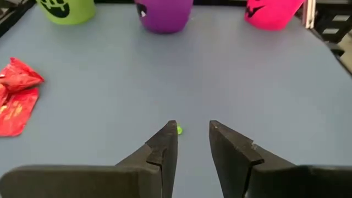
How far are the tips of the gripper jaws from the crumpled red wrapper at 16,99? It measures 30 cm.
